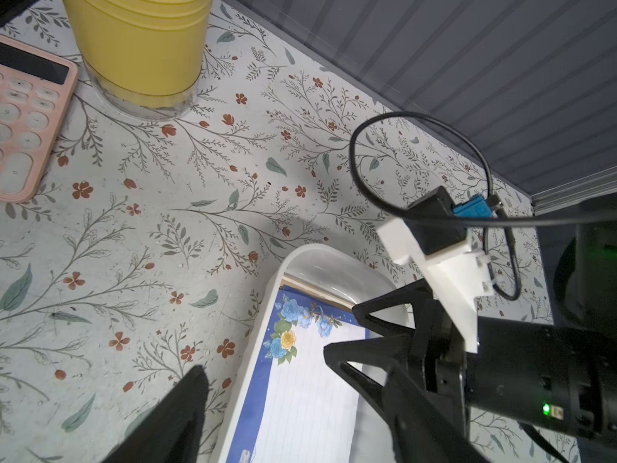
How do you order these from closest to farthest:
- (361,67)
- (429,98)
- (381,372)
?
(381,372)
(361,67)
(429,98)

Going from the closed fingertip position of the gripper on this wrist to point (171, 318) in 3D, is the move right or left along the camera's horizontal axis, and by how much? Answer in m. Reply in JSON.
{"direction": "left", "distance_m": 0.125}

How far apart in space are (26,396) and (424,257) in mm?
296

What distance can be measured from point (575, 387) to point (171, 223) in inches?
12.30

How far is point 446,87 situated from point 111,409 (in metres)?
0.637

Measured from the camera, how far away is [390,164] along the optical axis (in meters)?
0.452

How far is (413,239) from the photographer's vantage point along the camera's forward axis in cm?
15.4

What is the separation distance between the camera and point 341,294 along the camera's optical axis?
303mm

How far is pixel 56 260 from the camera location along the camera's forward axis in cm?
20.9

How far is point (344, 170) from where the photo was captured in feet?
1.306

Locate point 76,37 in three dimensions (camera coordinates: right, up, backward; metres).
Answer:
(-0.194, 0.152, -0.205)

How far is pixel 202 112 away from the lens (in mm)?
312

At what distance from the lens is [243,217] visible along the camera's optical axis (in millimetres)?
300

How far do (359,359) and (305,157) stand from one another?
0.262m

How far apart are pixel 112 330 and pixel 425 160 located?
1.732ft

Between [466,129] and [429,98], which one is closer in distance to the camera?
[429,98]

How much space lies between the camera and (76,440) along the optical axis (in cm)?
18.8

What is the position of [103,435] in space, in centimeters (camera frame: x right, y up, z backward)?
(-16.2, -15.1, -19.6)

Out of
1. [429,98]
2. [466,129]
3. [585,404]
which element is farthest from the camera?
[466,129]

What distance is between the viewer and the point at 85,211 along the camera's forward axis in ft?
0.746

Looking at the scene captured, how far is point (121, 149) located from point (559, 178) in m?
0.882

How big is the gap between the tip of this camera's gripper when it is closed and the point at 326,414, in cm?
22.3

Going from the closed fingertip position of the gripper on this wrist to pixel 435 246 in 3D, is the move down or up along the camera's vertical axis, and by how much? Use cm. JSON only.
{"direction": "up", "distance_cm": 4.2}

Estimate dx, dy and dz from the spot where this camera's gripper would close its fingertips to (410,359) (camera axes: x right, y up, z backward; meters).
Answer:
(0.066, -0.022, -0.066)

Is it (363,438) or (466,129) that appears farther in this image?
(466,129)

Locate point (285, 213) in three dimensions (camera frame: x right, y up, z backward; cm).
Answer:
(-3.0, 2.1, -33.0)

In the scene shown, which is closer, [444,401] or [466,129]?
[444,401]
